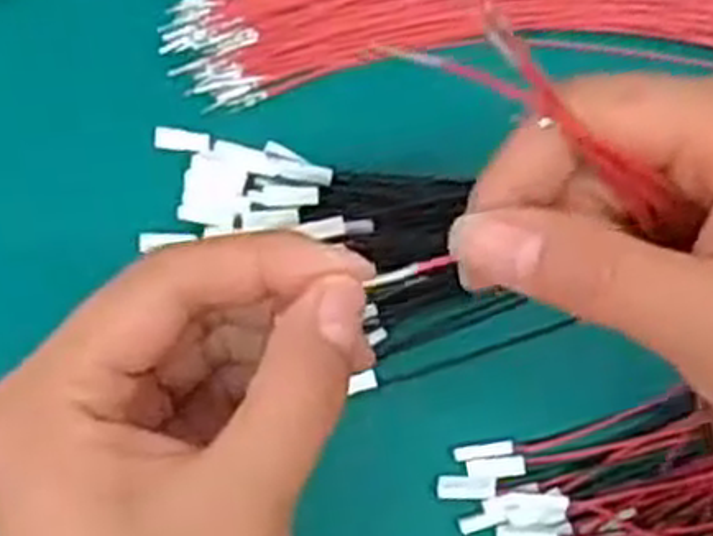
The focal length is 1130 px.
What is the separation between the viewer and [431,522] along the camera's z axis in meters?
0.375

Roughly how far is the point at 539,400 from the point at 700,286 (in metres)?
0.165

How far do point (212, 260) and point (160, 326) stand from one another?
17 millimetres

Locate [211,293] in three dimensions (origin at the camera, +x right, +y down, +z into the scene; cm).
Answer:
(-3.0, 0.5, 24.0)

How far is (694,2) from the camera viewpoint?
420 millimetres

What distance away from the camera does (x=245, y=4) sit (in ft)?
1.415

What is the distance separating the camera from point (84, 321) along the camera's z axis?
0.230 meters

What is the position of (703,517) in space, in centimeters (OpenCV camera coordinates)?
(11.3, 8.1, 36.1)

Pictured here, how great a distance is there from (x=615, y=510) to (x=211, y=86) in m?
0.208

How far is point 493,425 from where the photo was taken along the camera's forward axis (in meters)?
0.380

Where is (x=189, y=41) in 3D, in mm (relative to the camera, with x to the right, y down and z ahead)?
(-61, -82, 422)

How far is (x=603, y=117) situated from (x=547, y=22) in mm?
204

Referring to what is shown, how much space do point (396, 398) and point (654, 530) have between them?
96 millimetres

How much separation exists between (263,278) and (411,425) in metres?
0.156

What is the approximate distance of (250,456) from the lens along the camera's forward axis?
0.225 metres

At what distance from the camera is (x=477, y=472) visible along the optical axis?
1.235 feet

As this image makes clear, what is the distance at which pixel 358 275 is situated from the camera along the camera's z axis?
24.2 cm

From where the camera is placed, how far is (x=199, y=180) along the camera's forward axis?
403mm
